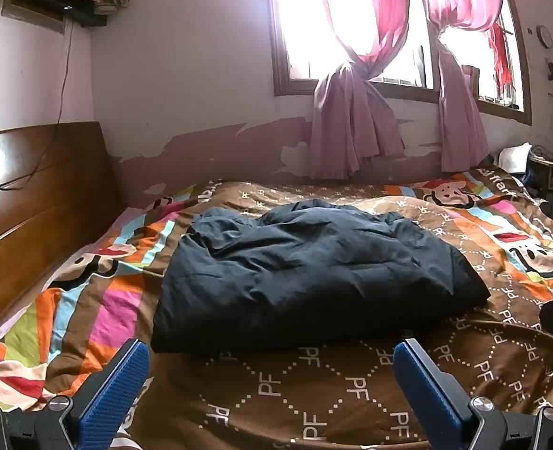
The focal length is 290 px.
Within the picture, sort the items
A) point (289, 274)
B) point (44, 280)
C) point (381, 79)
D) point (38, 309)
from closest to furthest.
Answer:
point (289, 274)
point (38, 309)
point (44, 280)
point (381, 79)

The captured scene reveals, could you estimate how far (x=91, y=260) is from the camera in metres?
0.63

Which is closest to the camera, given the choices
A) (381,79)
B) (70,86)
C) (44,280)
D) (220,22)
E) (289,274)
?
(289,274)

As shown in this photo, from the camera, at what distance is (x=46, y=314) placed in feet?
1.50

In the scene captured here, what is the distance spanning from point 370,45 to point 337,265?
4.272 ft

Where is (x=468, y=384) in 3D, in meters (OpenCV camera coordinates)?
(0.275, 0.215, 0.296)

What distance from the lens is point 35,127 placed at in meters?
0.68

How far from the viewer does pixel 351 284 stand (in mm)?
355

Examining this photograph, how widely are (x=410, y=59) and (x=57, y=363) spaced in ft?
6.23

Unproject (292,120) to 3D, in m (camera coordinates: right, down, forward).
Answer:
(0.075, -0.497, 1.308)

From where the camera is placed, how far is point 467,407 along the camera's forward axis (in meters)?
0.06

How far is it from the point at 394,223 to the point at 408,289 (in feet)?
0.74

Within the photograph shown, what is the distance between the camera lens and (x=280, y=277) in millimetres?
362

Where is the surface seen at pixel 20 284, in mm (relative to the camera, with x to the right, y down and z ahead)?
(-705, 139, 552)

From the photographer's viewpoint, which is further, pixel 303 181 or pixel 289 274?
pixel 303 181

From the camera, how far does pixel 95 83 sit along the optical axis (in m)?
1.12

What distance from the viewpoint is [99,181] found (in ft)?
3.61

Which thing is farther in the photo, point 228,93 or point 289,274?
point 228,93

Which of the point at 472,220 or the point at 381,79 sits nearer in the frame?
the point at 472,220

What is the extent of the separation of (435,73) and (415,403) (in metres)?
1.70

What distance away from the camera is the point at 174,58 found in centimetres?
115.6

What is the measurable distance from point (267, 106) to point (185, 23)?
60.4 cm

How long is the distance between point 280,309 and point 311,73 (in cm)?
127.3
